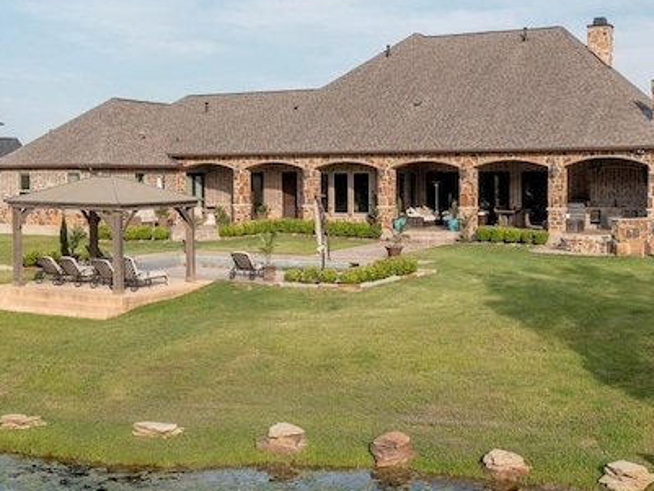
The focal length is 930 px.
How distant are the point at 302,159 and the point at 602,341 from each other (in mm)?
25168

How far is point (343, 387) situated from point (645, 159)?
70.0 ft

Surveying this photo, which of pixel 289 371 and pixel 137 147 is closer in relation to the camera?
pixel 289 371

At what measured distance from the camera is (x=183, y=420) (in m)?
14.9

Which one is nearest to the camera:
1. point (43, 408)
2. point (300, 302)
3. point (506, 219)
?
point (43, 408)

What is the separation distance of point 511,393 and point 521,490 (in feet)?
10.4

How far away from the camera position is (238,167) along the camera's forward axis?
4316 cm

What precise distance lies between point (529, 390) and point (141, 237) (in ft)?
81.2

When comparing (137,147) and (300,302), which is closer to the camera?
(300,302)

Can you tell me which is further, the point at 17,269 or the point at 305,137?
the point at 305,137

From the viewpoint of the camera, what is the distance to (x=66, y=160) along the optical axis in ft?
137

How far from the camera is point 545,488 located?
39.1 feet

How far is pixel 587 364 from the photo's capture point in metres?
16.2

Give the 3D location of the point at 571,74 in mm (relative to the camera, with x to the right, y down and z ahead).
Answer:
(10301, -7215, 38586)

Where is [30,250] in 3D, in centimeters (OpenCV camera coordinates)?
(-1032, 17, 3299)

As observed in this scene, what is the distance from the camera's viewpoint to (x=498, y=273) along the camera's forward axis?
2618 cm

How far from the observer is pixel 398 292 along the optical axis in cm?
2306

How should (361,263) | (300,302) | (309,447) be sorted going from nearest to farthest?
(309,447)
(300,302)
(361,263)

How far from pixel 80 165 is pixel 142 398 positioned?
27.0 metres

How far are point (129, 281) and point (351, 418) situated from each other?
1011 centimetres

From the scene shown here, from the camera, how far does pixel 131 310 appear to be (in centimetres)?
2200

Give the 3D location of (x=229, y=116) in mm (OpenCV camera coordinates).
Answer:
(-4872, -6443, 46779)

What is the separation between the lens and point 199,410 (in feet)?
50.2
